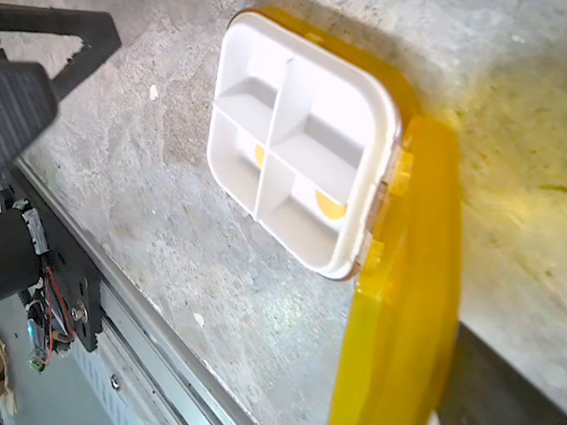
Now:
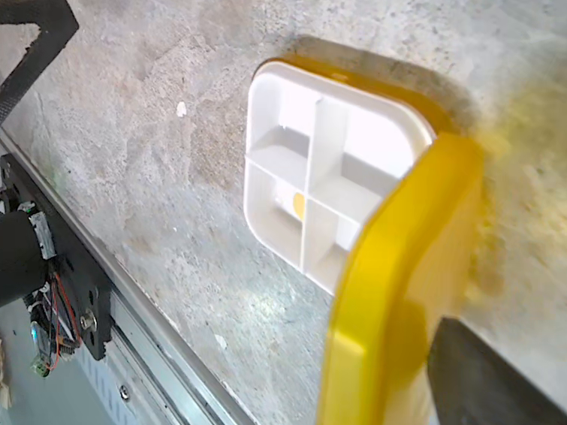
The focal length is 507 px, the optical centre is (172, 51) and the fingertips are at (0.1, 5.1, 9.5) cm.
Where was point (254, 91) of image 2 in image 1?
[226, 48]
